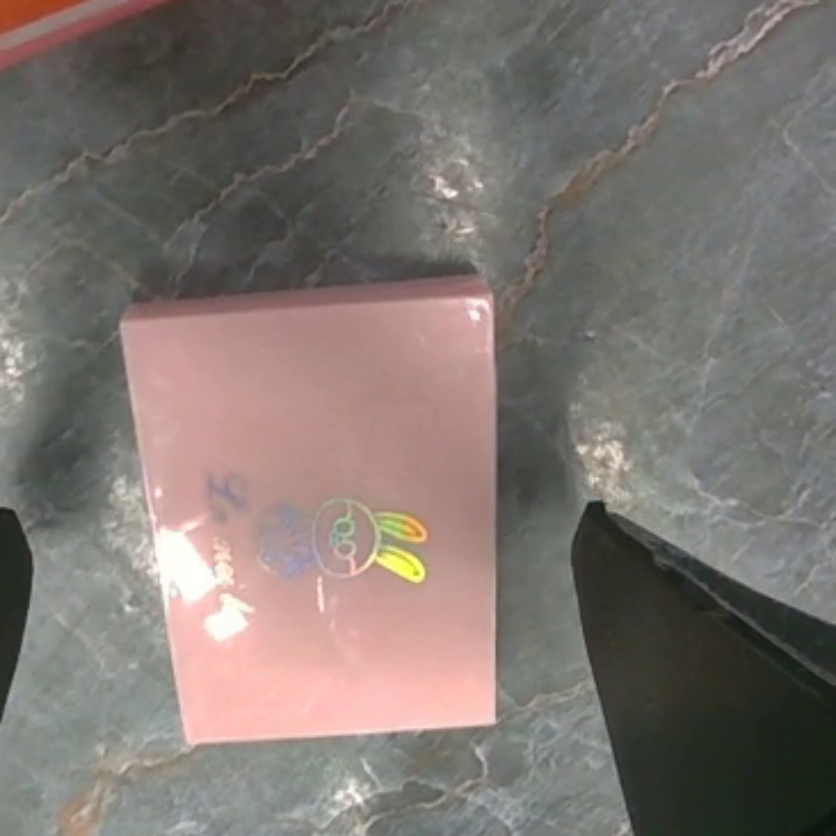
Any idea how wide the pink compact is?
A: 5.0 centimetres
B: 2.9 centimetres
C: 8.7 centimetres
A
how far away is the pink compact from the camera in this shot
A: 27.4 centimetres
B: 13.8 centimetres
B
